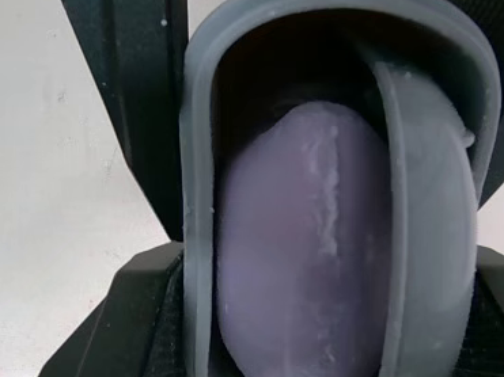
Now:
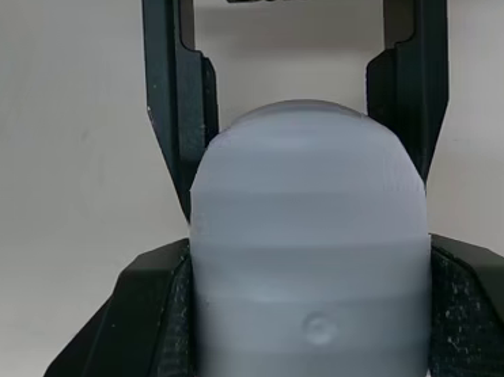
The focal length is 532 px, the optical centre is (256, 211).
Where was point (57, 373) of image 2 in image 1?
on the gripper
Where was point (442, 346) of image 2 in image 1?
on the gripper
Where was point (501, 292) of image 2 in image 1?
on the gripper
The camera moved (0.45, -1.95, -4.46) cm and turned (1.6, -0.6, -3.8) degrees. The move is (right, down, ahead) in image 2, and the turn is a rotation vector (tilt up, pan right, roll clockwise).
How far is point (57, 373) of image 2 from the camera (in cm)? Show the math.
Same point in image 1: it moves with the camera, so can't triangulate
Estimated depth ≈ 6.3 cm
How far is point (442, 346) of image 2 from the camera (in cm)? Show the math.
Same point in image 1: it moves with the camera, so can't triangulate
Estimated depth ≈ 8.4 cm
